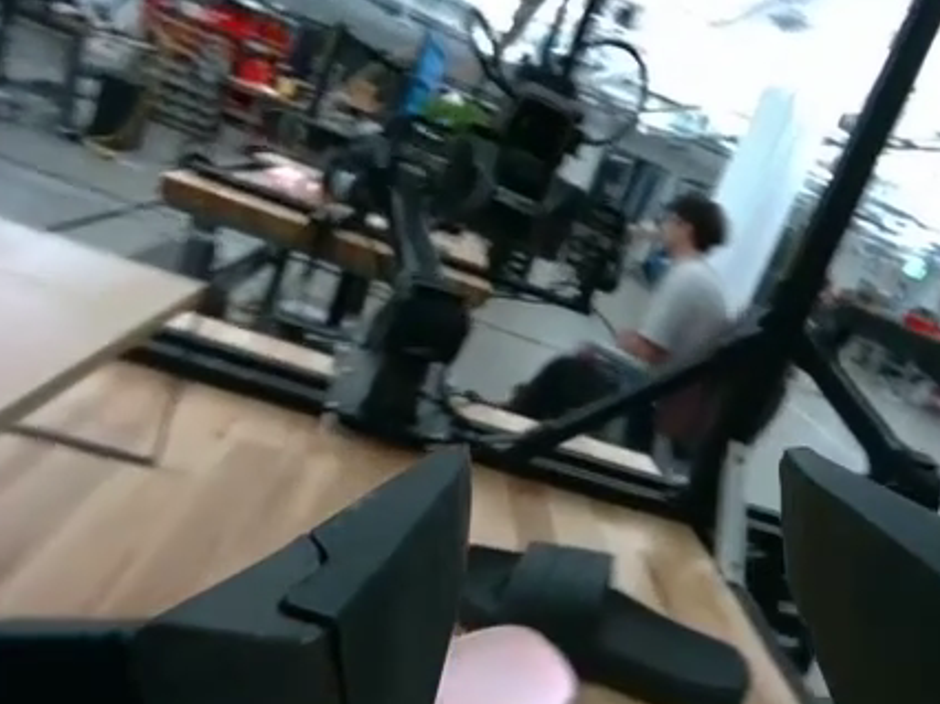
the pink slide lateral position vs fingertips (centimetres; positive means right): -4.8
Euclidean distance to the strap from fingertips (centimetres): 41.8
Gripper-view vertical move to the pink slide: down
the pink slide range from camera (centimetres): 40.6
